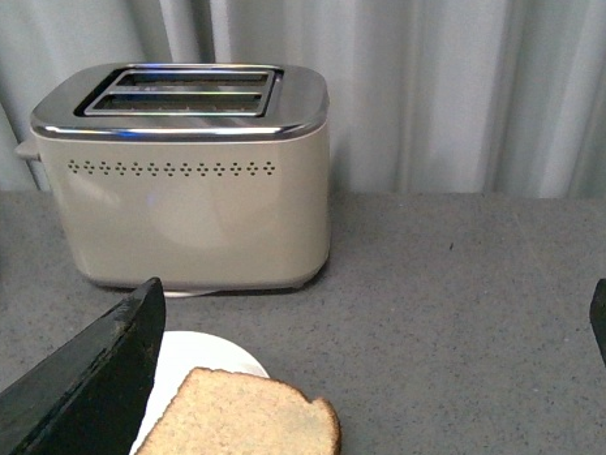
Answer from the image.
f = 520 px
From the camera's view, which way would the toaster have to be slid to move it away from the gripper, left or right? left
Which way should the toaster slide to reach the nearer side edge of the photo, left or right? left
